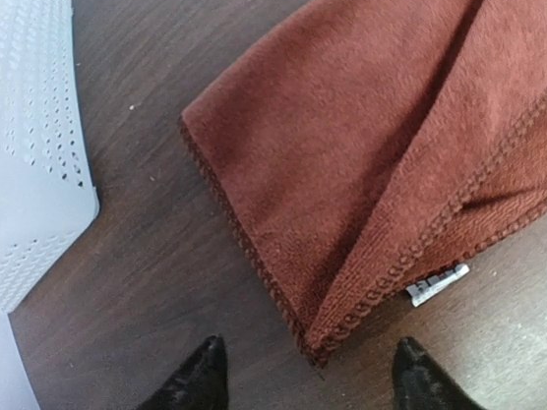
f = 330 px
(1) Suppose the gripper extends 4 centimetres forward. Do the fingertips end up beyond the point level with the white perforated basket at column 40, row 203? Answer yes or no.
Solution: No.
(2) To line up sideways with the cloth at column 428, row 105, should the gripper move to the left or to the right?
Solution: Right.
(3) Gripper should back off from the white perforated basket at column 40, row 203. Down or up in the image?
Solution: Down.
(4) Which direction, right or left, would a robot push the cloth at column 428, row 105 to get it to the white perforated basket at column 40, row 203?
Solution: Left.
